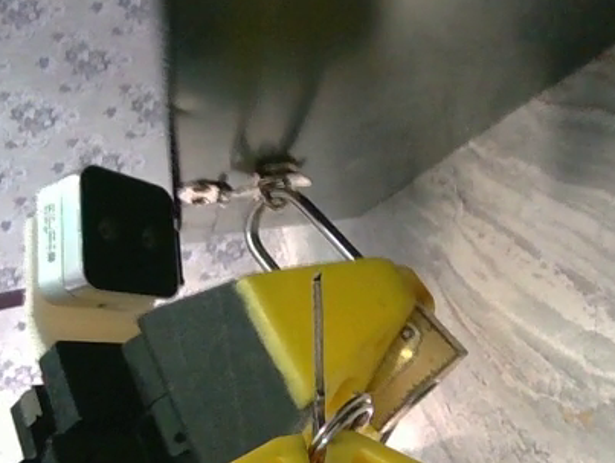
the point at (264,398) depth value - 13 cm
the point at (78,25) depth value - 66 cm
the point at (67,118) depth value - 67 cm
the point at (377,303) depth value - 14 cm
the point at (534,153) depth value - 14 cm
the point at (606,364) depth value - 13 cm
